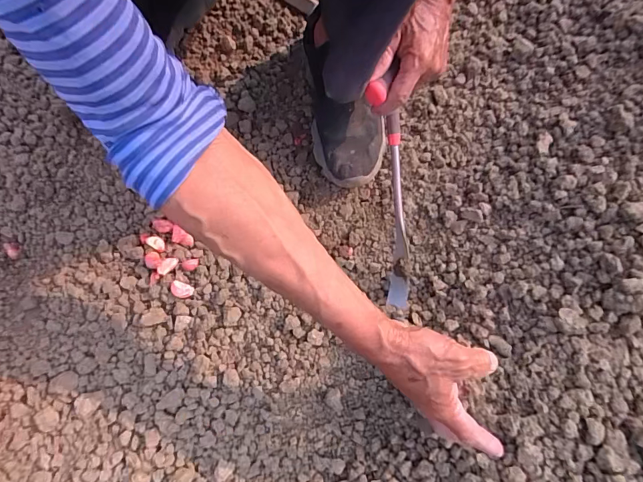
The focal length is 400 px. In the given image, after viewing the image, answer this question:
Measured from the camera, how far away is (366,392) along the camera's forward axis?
53.0 centimetres

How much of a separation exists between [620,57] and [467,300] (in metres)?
0.424

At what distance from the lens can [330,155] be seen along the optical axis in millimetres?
558

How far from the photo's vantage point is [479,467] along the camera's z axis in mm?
435

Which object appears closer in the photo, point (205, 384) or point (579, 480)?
point (579, 480)

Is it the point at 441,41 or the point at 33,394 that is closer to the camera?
the point at 441,41

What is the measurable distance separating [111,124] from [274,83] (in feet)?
1.390

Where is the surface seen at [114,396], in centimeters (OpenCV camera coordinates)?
(-27.5, 20.7, 52.6)

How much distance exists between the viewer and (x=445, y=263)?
55.0 centimetres

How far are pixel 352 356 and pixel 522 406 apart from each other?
20.7cm

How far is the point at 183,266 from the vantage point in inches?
22.04

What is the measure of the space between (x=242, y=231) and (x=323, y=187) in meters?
0.310

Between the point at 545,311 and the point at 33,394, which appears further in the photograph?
the point at 33,394

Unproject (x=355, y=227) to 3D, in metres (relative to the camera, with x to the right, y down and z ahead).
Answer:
(0.051, -0.020, 0.591)

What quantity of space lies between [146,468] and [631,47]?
878 mm

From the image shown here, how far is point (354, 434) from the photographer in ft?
1.693

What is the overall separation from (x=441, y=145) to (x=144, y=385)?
1.806 feet

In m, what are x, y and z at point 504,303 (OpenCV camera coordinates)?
(0.230, 0.078, 0.499)

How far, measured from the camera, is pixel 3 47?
631 millimetres

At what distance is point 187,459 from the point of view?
1.699 ft

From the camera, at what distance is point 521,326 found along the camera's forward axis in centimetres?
47.9

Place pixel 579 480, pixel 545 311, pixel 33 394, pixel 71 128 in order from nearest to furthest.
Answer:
1. pixel 579 480
2. pixel 545 311
3. pixel 33 394
4. pixel 71 128

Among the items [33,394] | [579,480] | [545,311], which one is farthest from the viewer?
[33,394]
